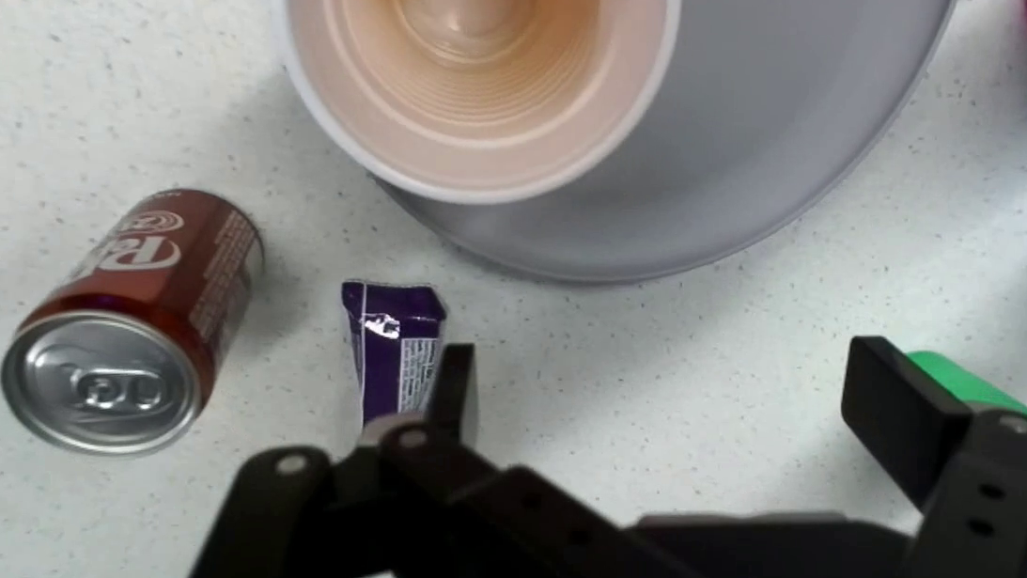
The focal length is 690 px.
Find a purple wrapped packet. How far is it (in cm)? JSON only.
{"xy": [395, 331], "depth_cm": 30.9}
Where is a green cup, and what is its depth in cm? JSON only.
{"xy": [968, 382], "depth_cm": 36.1}
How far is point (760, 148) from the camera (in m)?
0.311
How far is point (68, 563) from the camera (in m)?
0.365
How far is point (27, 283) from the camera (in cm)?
29.2
